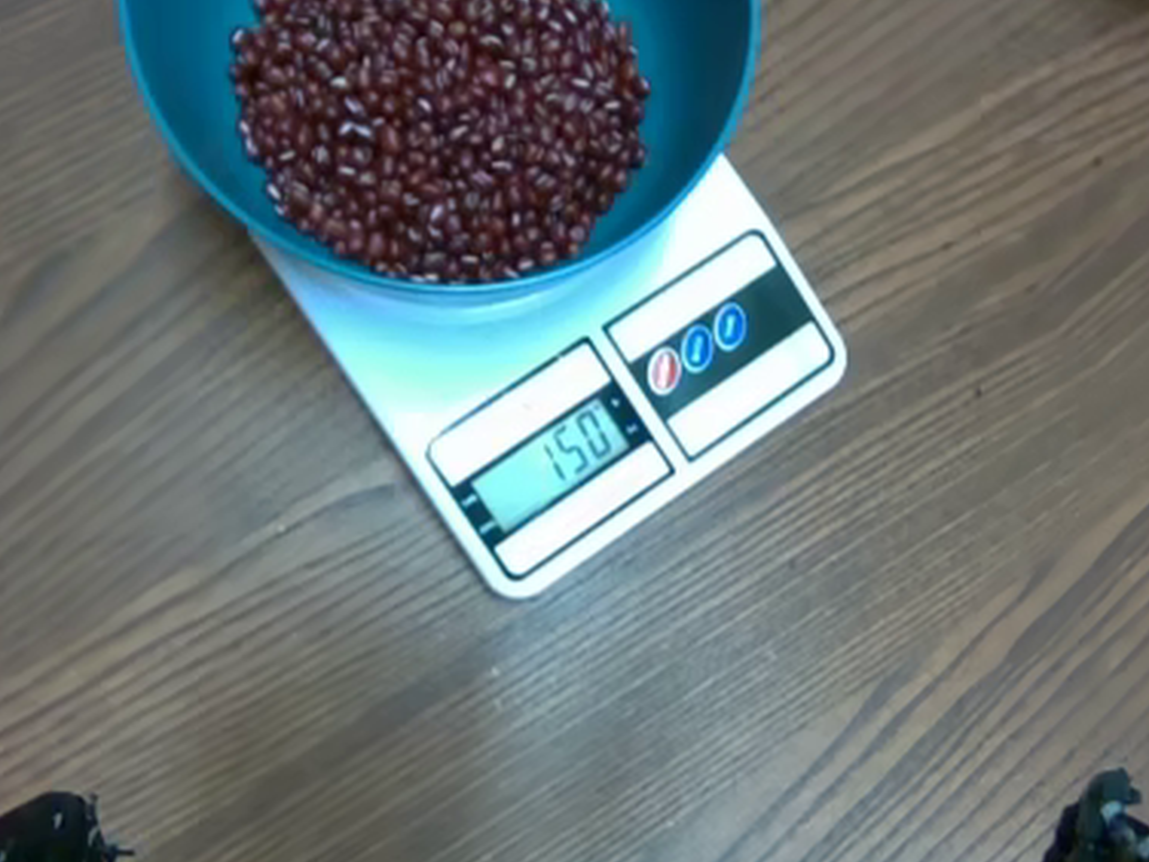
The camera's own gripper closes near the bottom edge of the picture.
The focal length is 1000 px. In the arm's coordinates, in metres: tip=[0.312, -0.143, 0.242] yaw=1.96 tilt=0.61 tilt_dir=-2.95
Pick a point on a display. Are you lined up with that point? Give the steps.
Display: pixel (539, 472)
Spot straight below the gripper: (493, 699)
Offset right in the image: about 0.013 m
Offset up in the image: about 0.076 m
Image right, in the arm's axes = (cos(yaw), sin(yaw)) = (cos(1.96), sin(1.96)) = (-0.379, 0.925)
Image up, in the arm's axes = (-sin(yaw), cos(yaw)) = (-0.925, -0.379)
Move = offset right * image right + offset up * image up = 0.013 * (-0.379, 0.925) + 0.076 * (-0.925, -0.379) = (-0.075, -0.017) m
New position = tip + move = (0.312, -0.143) + (-0.075, -0.017) = (0.237, -0.160) m
Distance to move = sqrt((-0.075)^2 + (-0.017)^2) = 0.077 m
Lined up (within 0.02 m)? 0.077 >= 0.02, so no
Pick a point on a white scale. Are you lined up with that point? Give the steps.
White scale: pixel (566, 401)
Spot straight below the gripper: (493, 699)
Offset right in the image: about 0.022 m
Offset up in the image: about 0.099 m
Image right, in the arm's axes = (cos(yaw), sin(yaw)) = (cos(1.96), sin(1.96)) = (-0.379, 0.925)
Image up, in the arm's axes = (-sin(yaw), cos(yaw)) = (-0.925, -0.379)
Move = offset right * image right + offset up * image up = 0.022 * (-0.379, 0.925) + 0.099 * (-0.925, -0.379) = (-0.100, -0.017) m
New position = tip + move = (0.312, -0.143) + (-0.100, -0.017) = (0.212, -0.160) m
Distance to move = sqrt((-0.100)^2 + (-0.017)^2) = 0.101 m
Lined up (within 0.02 m)? 0.101 >= 0.02, so no
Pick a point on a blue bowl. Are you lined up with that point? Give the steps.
Blue bowl: pixel (707, 41)
Spot straight below the gripper: (493, 699)
Offset right in the image: about 0.056 m
Offset up in the image: about 0.195 m
Image right, in the arm's axes = (cos(yaw), sin(yaw)) = (cos(1.96), sin(1.96)) = (-0.379, 0.925)
Image up, in the arm's axes = (-sin(yaw), cos(yaw)) = (-0.925, -0.379)
Move = offset right * image right + offset up * image up = 0.056 * (-0.379, 0.925) + 0.195 * (-0.925, -0.379) = (-0.202, -0.022) m
New position = tip + move = (0.312, -0.143) + (-0.202, -0.022) = (0.110, -0.165) m
Distance to move = sqrt((-0.202)^2 + (-0.022)^2) = 0.203 m
Lined up (within 0.02 m)? 0.203 >= 0.02, so no
